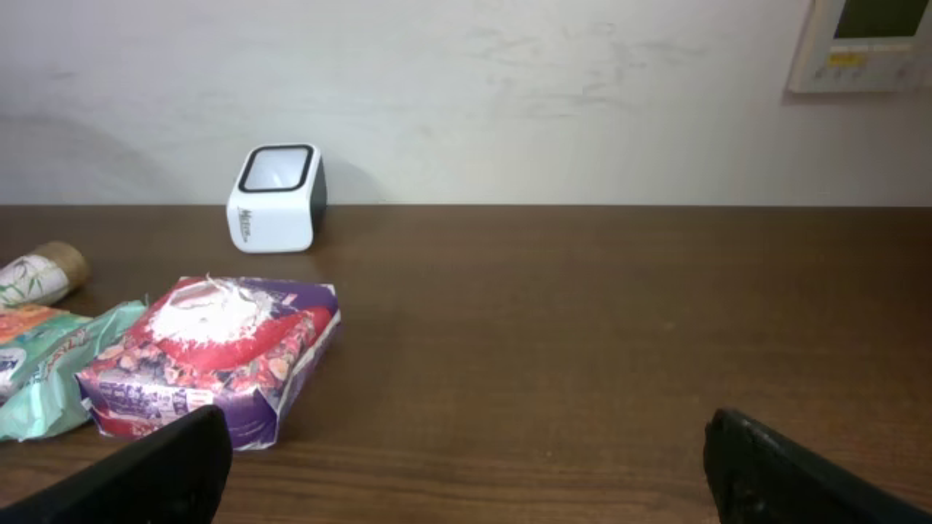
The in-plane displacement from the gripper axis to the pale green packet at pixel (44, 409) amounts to 0.253 m left and 0.128 m down.
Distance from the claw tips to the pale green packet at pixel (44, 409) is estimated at 0.318 m.
